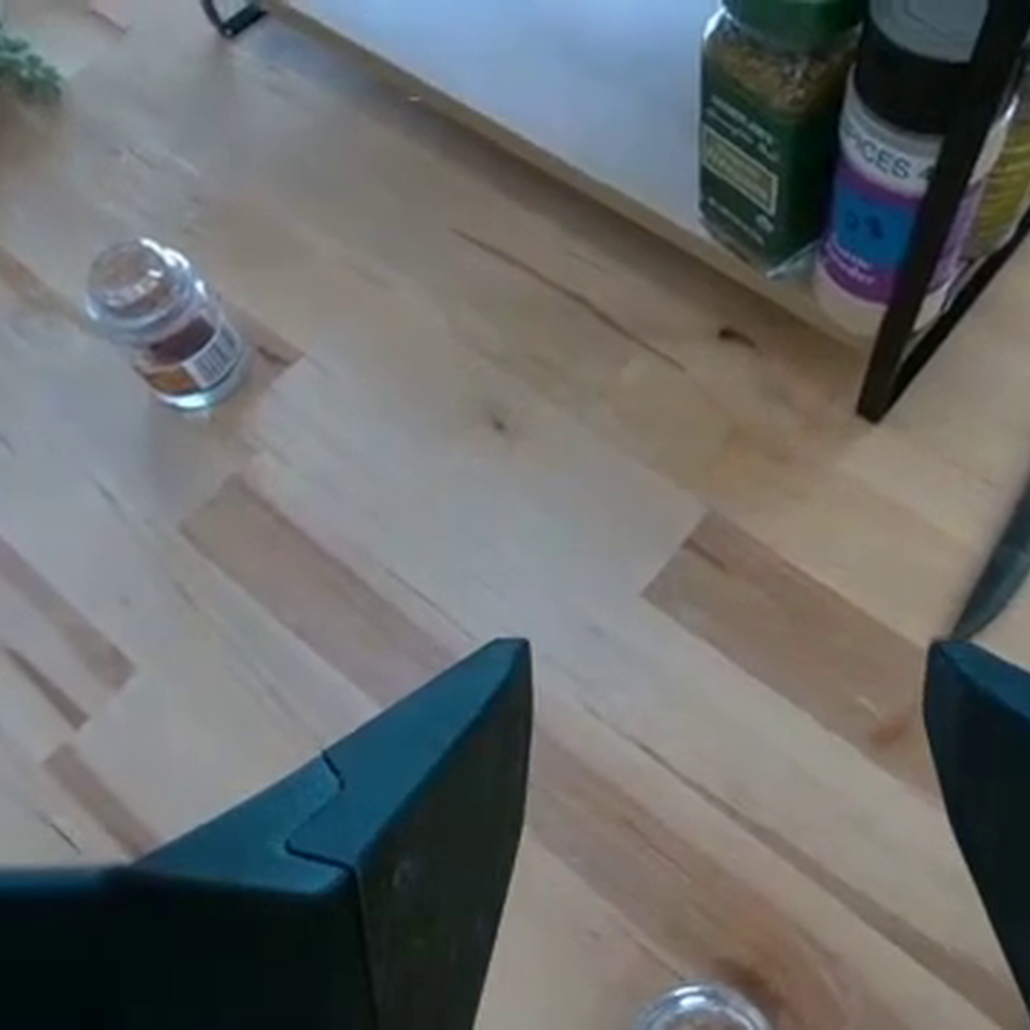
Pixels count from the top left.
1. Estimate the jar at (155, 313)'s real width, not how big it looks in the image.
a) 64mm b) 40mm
b) 40mm
